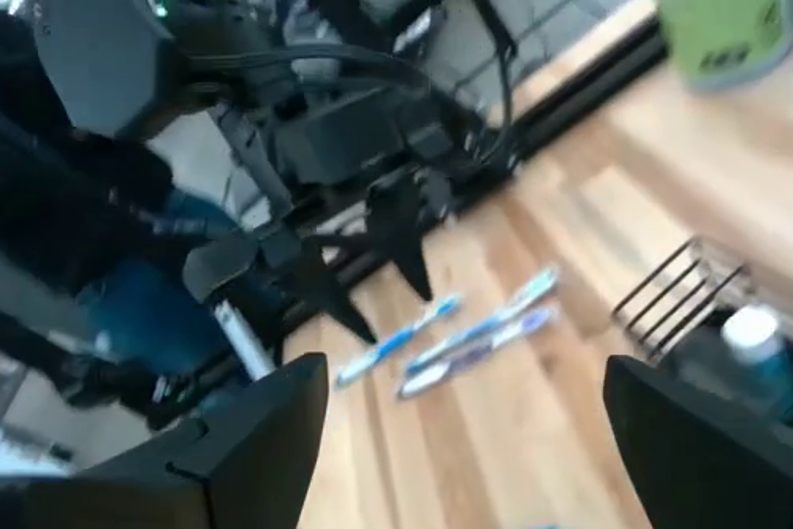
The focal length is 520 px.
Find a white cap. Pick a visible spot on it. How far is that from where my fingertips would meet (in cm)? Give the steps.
Where the fingertips would meet: at (468, 375), depth: about 10.9 cm
White cap: at (751, 331), depth: about 27.4 cm
Ahead = object depth - fingertip depth = 27.4 - 10.9 = 16.5 cm
Right of the fingertips: about 16.8 cm
Down from the fingertips: about 0.5 cm
Straight-line distance = sqrt(ahead^2 + right^2 + down^2) = sqrt(16.5^2 + 16.8^2 + 0.5^2) = 23.6 cm
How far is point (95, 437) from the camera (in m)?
2.950
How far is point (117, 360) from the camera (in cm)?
78.2
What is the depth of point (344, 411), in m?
0.593
